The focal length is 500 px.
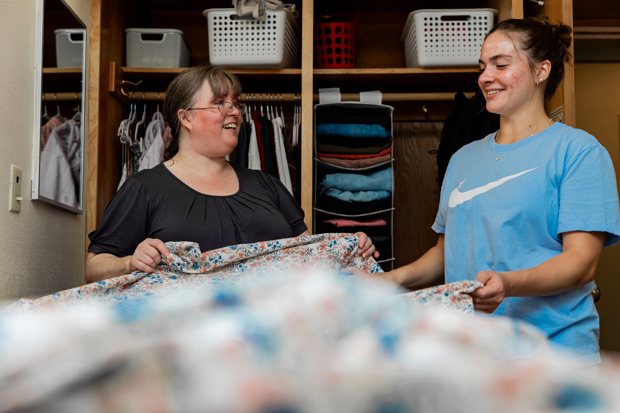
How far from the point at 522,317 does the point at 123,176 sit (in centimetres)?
168

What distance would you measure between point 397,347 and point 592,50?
10.2ft

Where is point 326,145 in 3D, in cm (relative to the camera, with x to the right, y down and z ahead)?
(7, -27, 223)

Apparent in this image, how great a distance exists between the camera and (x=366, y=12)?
103 inches

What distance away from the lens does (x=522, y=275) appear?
34.6 inches

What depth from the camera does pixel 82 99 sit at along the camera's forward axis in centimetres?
182

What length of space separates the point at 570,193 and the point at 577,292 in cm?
20

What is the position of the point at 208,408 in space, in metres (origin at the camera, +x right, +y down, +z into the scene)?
(-0.06, 0.11, 0.28)

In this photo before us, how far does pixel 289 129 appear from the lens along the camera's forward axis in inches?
98.7

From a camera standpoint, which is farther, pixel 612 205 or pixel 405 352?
pixel 612 205

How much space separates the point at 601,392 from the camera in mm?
288

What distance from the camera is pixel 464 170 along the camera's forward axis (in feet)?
4.17

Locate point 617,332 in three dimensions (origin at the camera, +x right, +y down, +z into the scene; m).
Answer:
(1.72, 0.71, 2.82)

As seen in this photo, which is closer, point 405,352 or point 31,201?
point 405,352

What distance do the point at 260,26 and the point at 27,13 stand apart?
3.03 ft

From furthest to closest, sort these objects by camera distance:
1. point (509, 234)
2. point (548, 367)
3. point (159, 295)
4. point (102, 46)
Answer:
point (102, 46) > point (509, 234) > point (159, 295) > point (548, 367)

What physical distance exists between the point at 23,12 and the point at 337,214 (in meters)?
1.34

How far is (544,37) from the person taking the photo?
121 centimetres

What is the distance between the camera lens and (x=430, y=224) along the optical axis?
260 cm

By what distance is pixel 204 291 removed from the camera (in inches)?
18.1

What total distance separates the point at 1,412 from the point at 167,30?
2209 mm

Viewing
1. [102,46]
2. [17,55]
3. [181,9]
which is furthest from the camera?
[181,9]

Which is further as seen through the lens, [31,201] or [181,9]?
[181,9]
